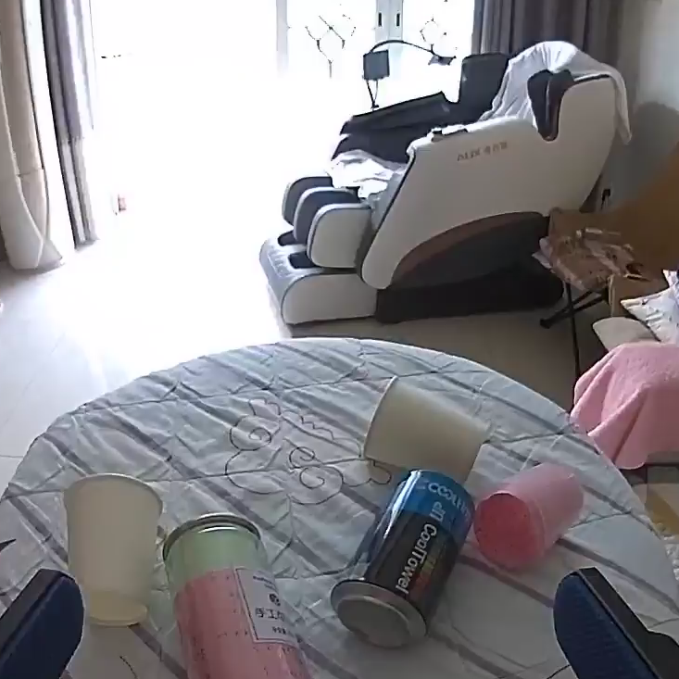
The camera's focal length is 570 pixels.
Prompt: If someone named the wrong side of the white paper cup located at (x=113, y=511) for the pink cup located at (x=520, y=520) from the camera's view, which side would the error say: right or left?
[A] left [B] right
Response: A

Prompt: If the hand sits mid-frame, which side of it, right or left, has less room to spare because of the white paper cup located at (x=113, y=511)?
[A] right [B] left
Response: B

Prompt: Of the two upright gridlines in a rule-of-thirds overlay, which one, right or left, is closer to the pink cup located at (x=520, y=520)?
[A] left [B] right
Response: B

